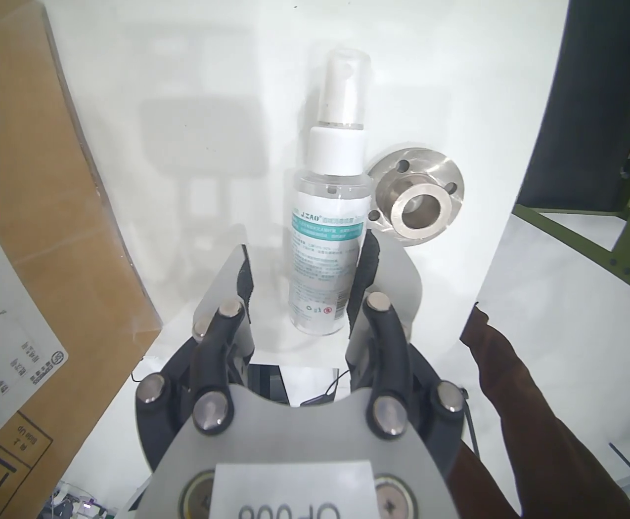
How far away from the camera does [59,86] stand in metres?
0.108

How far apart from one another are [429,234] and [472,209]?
0.132 ft

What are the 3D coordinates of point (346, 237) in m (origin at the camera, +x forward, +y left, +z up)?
(0.108, -0.014, 0.010)

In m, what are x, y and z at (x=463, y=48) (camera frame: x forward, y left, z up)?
(0.098, -0.069, 0.097)

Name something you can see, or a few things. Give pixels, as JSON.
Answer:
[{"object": "spray bottle", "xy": [327, 230]}]

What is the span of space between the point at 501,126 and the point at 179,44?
0.167m

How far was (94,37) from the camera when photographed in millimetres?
98

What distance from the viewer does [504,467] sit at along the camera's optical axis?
145.4 centimetres

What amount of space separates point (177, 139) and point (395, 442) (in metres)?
0.164

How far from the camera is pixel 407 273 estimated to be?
0.100 metres

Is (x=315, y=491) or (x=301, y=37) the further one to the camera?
(x=301, y=37)

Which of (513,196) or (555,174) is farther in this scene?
(555,174)

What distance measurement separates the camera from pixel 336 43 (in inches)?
3.96

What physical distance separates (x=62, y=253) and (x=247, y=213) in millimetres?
106

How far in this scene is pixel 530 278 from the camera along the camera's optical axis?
34.08 inches

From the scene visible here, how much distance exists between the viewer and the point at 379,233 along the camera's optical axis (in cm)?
11.7

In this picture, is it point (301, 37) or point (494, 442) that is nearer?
point (301, 37)

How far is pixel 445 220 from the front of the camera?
119 mm
